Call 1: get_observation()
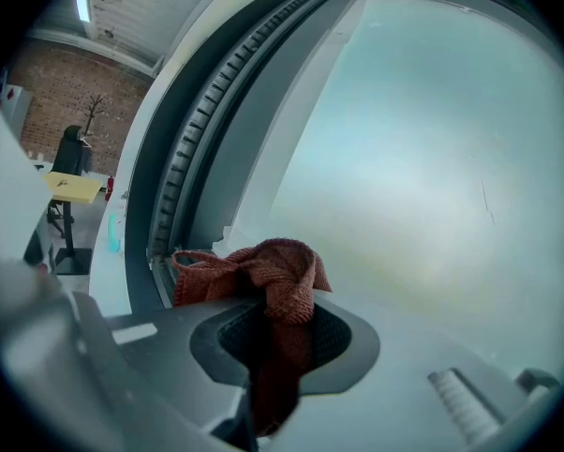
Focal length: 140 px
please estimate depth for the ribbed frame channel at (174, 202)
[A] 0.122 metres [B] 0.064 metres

[A] 0.122 metres

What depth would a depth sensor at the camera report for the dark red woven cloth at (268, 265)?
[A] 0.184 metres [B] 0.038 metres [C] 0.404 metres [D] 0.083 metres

[D] 0.083 metres

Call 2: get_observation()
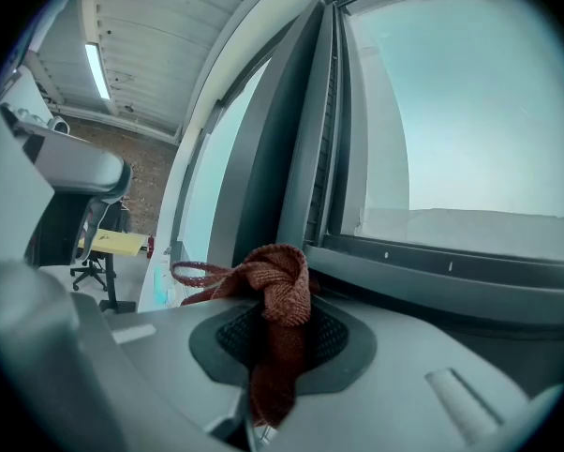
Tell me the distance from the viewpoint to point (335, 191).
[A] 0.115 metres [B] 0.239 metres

[A] 0.115 metres

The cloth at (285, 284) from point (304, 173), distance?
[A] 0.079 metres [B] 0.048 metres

[A] 0.079 metres

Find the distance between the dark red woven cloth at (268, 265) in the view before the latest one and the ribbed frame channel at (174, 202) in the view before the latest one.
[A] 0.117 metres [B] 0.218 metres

[A] 0.117 metres

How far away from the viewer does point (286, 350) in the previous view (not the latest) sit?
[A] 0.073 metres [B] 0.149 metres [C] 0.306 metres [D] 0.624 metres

[A] 0.073 metres

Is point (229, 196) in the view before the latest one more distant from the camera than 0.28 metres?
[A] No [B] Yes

[A] No

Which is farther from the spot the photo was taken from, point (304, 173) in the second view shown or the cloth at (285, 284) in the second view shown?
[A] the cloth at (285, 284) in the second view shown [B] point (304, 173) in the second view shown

[B] point (304, 173) in the second view shown

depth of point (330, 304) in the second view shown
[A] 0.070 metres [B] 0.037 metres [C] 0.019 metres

[A] 0.070 metres

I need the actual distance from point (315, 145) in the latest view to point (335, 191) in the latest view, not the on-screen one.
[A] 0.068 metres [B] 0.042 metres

[B] 0.042 metres

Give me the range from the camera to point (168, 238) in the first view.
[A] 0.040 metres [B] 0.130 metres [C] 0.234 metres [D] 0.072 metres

[B] 0.130 metres

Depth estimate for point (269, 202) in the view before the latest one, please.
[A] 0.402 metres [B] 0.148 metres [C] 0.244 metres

[B] 0.148 metres

